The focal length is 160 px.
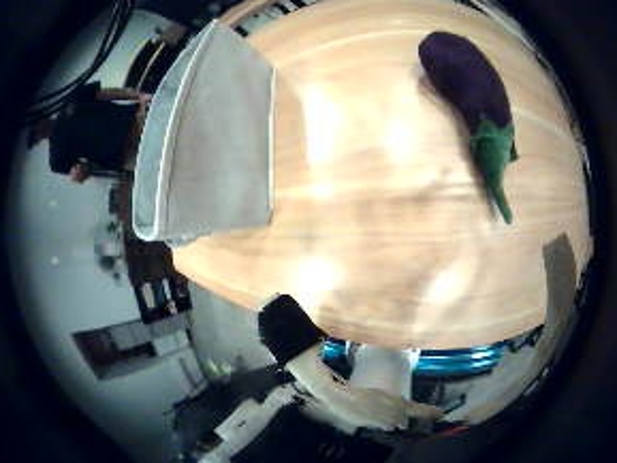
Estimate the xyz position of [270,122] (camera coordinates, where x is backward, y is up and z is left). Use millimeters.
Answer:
(-222, 176, 61)

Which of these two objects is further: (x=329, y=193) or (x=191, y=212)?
(x=329, y=193)

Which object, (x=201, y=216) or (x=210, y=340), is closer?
(x=201, y=216)

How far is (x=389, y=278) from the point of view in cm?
17.9

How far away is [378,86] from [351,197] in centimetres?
16.2

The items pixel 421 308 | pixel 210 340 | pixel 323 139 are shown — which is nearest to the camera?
pixel 421 308

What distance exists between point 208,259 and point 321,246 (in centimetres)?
28.2

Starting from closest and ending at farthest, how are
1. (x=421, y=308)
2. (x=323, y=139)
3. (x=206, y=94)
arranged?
(x=206, y=94) < (x=421, y=308) < (x=323, y=139)

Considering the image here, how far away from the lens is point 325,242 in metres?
0.210

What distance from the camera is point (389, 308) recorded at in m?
0.180

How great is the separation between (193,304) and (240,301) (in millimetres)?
2496

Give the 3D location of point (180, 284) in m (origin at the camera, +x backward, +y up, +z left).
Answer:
(-1.977, -0.863, 1.932)

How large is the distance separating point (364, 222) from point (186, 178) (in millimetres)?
195

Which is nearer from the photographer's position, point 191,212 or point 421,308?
point 191,212

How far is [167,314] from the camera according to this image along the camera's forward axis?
69.56 inches

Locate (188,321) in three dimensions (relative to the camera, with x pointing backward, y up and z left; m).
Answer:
(-2.092, -1.563, 1.963)

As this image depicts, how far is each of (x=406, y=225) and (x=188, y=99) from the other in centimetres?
26.9

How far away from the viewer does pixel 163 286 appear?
169.6 centimetres

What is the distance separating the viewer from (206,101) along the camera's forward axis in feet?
0.393

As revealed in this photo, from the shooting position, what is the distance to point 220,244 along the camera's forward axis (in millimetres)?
306

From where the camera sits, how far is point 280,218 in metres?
0.237

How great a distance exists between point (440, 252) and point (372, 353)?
0.204 meters

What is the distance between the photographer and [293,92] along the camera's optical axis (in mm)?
209
